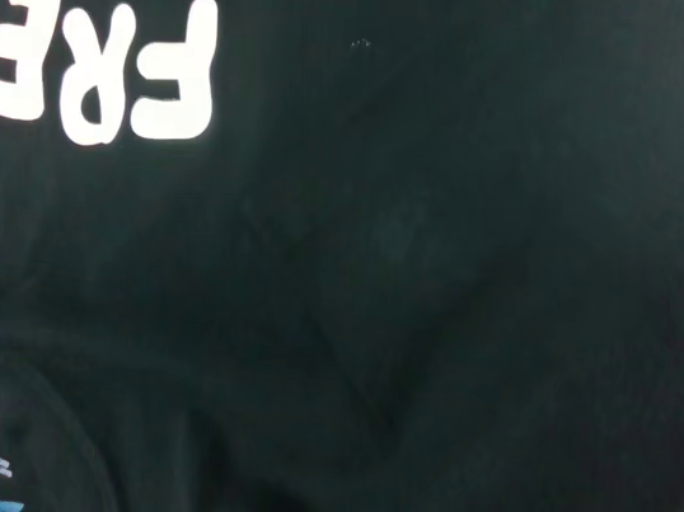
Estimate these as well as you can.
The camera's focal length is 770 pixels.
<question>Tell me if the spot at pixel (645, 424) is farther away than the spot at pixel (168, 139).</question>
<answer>no</answer>
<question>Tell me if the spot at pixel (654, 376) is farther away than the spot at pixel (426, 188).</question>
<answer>no</answer>
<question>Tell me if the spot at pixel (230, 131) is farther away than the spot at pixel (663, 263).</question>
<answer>yes</answer>
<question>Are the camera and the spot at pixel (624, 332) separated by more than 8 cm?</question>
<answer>yes</answer>
